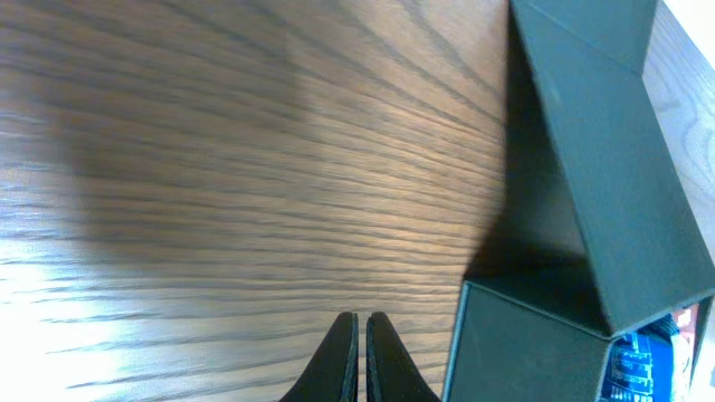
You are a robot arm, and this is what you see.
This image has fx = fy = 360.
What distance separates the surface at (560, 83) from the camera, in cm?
19.8 cm
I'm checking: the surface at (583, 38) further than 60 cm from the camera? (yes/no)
no
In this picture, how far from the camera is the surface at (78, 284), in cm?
11.2 cm
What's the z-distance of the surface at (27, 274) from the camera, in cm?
10.4 cm
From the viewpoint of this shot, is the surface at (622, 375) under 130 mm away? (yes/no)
no
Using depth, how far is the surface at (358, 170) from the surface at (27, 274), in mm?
118 mm
